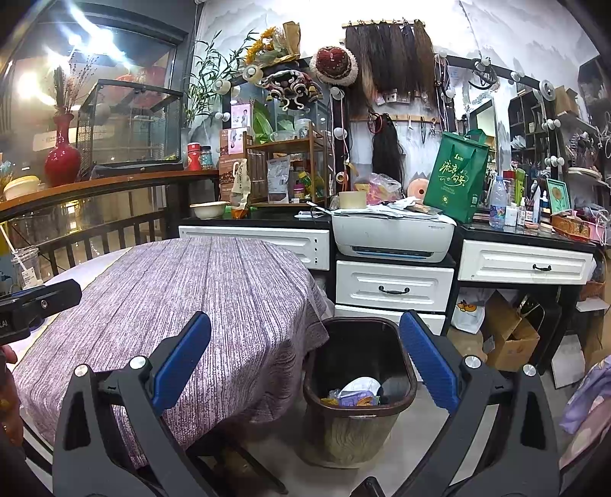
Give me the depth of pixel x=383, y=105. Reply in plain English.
Its depth is about 0.952 m.

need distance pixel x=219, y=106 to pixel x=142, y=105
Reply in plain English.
About 0.519 m apart.

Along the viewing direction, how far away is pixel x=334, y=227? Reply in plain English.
About 0.774 m.

